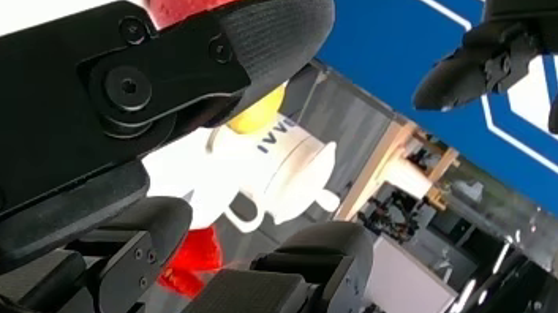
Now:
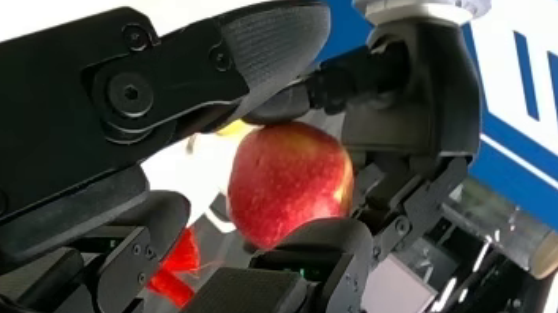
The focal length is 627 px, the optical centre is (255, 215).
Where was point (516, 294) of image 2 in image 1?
[536, 296]
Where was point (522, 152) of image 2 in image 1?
[547, 153]
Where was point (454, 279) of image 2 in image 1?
[473, 280]
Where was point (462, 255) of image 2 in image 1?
[481, 256]
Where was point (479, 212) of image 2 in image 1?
[500, 213]
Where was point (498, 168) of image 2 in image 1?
[522, 169]
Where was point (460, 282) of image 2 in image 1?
[480, 283]
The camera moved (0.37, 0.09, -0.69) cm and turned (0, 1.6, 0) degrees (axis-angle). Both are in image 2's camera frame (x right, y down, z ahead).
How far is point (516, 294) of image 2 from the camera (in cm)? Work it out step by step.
Same point in image 1: (536, 296)
Lens distortion: small
Without the rotation = (536, 296) rotated by (0, -1.6, 0) degrees = (515, 295)
Parallax in x = 515 - 516 = -1 px, too small to triangulate
Depth ≈ 558.9 cm
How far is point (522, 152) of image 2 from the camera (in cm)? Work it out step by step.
Same point in image 1: (547, 153)
Lens distortion: small
Without the rotation = (547, 153) rotated by (0, -1.6, 0) degrees = (526, 154)
Parallax in x = 526 - 522 = 4 px, too small to triangulate
Depth ≈ 116.1 cm
